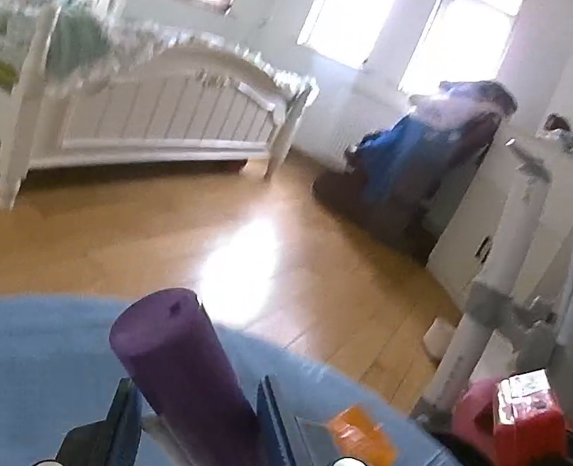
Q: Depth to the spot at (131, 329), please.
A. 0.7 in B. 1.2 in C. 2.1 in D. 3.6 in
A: D.
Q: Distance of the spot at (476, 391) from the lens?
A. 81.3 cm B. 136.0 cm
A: A.
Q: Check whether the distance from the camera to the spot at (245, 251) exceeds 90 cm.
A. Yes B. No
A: A.
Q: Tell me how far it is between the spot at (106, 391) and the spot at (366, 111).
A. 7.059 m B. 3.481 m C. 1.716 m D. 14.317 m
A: B.
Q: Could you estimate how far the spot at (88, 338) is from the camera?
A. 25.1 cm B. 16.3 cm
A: A.
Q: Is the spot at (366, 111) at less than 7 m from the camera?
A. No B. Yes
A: B.
